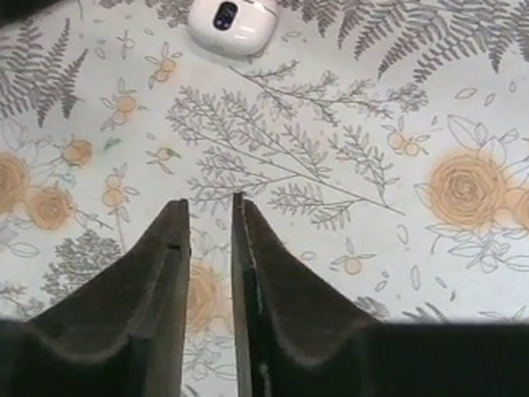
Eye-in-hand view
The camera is 375 mm above the table.
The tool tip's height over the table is 228 mm.
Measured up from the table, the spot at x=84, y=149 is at 0 mm.
